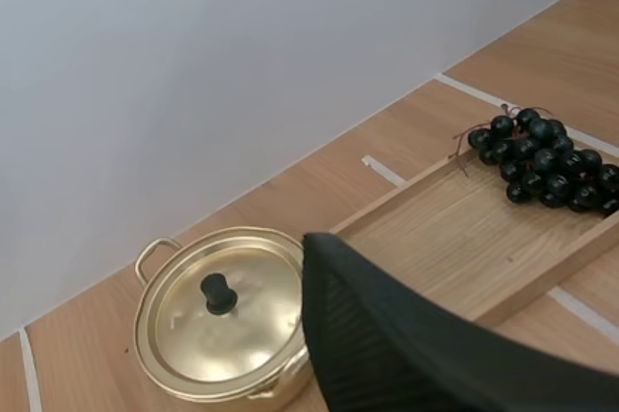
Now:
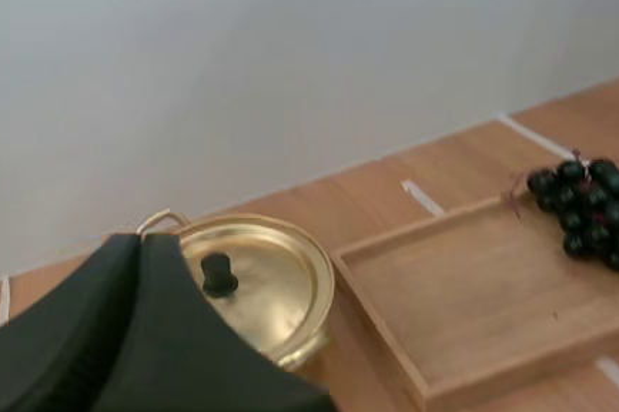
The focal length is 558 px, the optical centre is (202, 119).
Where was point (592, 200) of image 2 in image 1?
[523, 150]
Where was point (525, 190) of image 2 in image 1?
[468, 148]
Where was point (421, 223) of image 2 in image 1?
[387, 196]
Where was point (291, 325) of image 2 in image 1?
[291, 324]
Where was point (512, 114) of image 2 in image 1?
[447, 72]
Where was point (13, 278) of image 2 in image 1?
[30, 329]
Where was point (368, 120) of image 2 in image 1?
[321, 108]
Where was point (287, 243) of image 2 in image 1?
[270, 246]
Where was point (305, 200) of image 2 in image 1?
[280, 193]
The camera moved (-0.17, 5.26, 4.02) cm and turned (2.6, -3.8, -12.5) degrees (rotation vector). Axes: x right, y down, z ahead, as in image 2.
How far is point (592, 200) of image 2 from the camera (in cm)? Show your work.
Match in image 1: (523, 150)
Lens distortion: small
With the camera's turn undone = (523, 150) rotated by (-2.6, 3.8, 12.5) degrees = (558, 253)
Parallax in y = 253 - 200 = 53 px
Pixels from centre = 253 - 119 = 134 px
Depth = (focal length · move down - pixels from centre · move ahead) / parallax = (558 · 5.26 - 134 · 4.02) / 53 = (2935.08 - 538.68) / 53 = 2396.4 / 53 = 45.2 cm
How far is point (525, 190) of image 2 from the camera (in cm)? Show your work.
Match in image 1: (468, 148)
Lens distortion: small
With the camera's turn undone = (468, 148) rotated by (-2.6, 3.8, 12.5) degrees = (500, 238)
Parallax in y = 238 - 190 = 48 px
Pixels from centre = 238 - 119 = 119 px
Depth = (focal length · move down - pixels from centre · move ahead) / parallax = (558 · 5.26 - 119 · 4.02) / 48 = (2935.08 - 478.38) / 48 = 2456.7 / 48 = 51.2 cm
